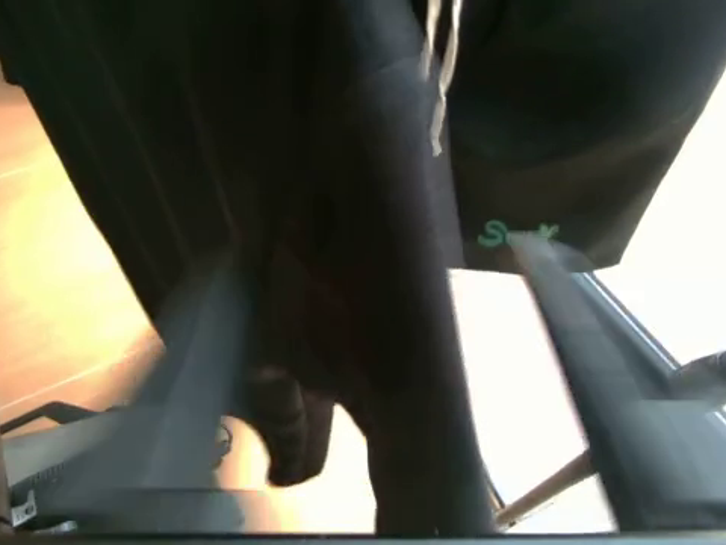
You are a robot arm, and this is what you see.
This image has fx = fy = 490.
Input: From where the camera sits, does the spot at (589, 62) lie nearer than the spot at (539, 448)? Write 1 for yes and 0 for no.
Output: 1
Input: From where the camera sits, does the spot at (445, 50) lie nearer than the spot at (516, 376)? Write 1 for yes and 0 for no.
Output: 1
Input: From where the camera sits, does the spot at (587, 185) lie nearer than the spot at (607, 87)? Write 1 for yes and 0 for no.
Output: 0
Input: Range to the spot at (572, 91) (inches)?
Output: 16.4 inches
